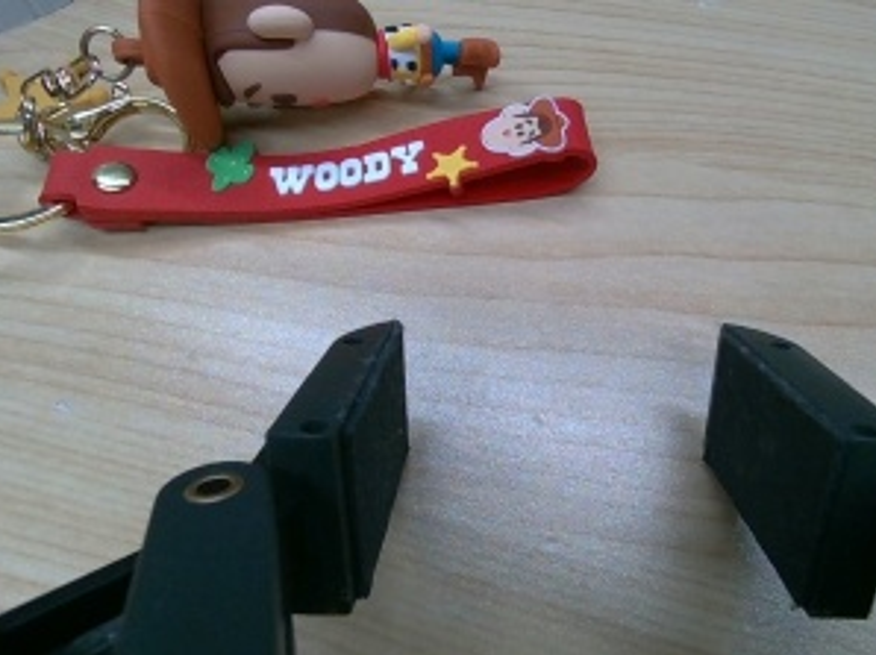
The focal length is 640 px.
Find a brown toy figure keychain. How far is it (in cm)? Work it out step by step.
Pixel: (254, 51)
Opposite edges: (148, 74), (486, 74)
Span in the image = 486 − 148 = 338 px
Physical span ≈ 7.0 cm
Depth = focal length × physical span / span in the image = 640 × 7.0 / 338 = 13.3 cm
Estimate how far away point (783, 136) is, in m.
0.147
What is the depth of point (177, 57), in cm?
11.7
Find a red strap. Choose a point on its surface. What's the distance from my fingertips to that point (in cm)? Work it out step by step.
Where the fingertips would meet: pixel (557, 389), depth ≈ 11.2 cm
Red strap: pixel (498, 154), depth ≈ 12.7 cm
Ahead = object depth − fingertip depth = 12.7 − 11.2 = 1.5 cm
Right of the fingertips ≈ -1.1 cm
Down from the fingertips ≈ -4.6 cm
Distance = √(ahead² + right² + down²) = √(1.5² + (-1.1)² + (-4.6)²) = 5.0 cm
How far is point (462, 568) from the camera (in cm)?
10.0
